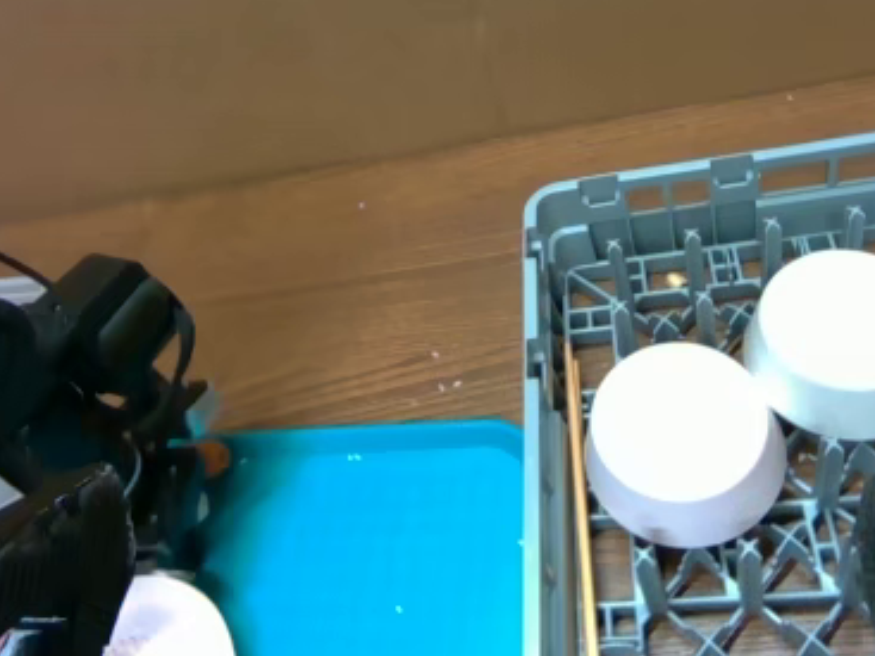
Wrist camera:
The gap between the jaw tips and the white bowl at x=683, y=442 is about 0.354 m.
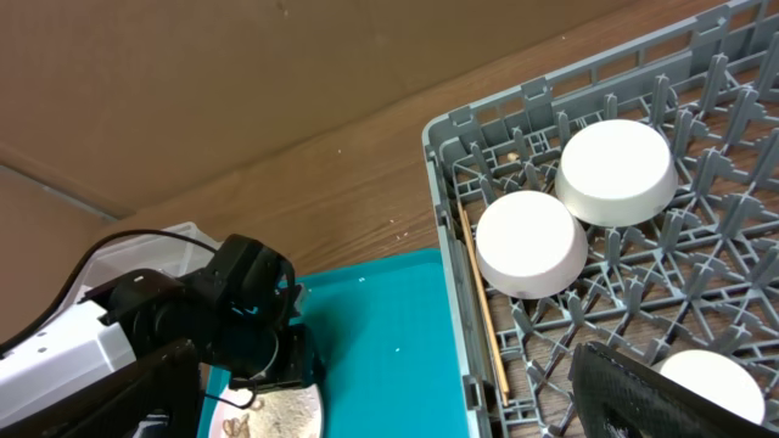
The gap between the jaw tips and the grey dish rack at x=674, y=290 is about 0.409 m.
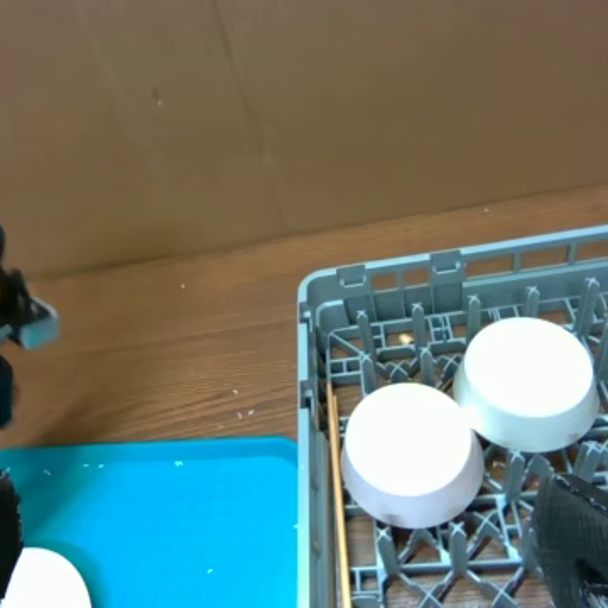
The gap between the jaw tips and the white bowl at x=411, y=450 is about 0.354 m.
